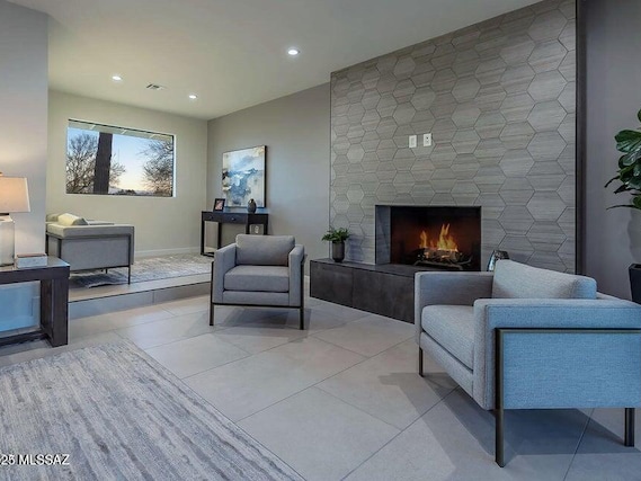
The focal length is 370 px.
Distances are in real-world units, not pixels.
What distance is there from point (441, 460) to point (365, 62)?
4.03 meters

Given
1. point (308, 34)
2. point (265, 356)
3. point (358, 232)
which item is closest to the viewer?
point (265, 356)

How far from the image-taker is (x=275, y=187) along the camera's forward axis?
19.4ft

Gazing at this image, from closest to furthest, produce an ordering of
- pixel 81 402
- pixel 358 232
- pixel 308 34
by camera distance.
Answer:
pixel 81 402 → pixel 308 34 → pixel 358 232

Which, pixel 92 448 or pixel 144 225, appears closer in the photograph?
pixel 92 448

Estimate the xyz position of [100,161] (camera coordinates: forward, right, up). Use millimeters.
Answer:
(6273, -3605, 1298)

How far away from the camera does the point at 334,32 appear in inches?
141

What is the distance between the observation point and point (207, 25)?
347 centimetres

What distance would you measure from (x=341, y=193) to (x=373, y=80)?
52.5 inches

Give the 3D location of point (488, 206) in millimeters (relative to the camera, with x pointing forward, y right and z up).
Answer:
(3311, 1514, 305)

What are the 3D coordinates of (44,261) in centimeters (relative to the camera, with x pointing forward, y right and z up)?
(294, -211, -16)

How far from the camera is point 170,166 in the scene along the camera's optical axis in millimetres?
7056

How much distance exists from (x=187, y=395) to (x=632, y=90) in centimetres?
367

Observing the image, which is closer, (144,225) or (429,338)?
(429,338)

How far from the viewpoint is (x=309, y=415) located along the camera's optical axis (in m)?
1.95

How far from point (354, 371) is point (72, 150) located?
5.84m

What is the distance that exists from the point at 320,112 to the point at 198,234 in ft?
12.3

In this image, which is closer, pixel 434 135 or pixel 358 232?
pixel 434 135

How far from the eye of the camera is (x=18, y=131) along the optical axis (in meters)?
3.16

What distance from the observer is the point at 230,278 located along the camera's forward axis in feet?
11.0

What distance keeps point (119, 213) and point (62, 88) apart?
201 centimetres

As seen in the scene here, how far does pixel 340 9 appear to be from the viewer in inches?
124

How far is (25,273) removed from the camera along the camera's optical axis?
2.77 metres
